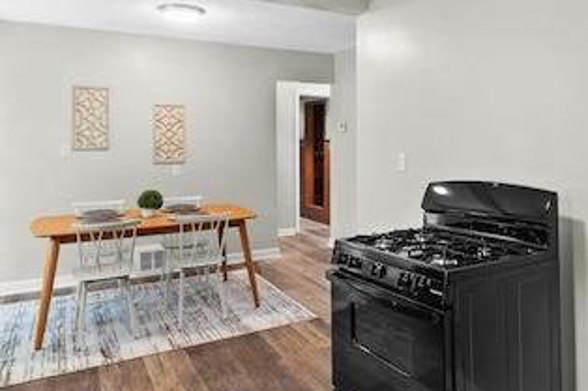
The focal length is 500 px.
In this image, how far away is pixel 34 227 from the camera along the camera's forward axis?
386cm

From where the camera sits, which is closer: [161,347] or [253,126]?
[161,347]

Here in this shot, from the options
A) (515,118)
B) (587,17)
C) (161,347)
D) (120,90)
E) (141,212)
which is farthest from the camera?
(120,90)

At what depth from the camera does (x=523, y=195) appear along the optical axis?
7.04 feet

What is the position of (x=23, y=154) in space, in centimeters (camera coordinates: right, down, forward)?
(-240, -42, 490)

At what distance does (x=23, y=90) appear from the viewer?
4818 mm

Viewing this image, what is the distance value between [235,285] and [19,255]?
1940 mm

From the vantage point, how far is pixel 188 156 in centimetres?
555

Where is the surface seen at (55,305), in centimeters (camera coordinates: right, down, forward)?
(-190, 85, 457)

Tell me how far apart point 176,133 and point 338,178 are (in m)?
1.94

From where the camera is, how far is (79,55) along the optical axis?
497cm

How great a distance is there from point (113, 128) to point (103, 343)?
2263mm

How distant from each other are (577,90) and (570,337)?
1.08m

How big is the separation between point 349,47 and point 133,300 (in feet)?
11.3

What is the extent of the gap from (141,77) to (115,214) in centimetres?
179

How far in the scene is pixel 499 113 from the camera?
2.40 meters

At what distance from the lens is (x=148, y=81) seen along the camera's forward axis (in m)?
5.28

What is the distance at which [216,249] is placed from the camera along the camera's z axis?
4.34 metres

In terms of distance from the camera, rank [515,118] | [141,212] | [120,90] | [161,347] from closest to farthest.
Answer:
[515,118], [161,347], [141,212], [120,90]

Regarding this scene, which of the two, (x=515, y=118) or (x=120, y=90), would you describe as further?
(x=120, y=90)

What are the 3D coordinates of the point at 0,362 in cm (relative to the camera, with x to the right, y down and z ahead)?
(-176, 98, 354)

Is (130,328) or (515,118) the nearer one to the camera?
(515,118)

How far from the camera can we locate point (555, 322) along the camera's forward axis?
208 cm
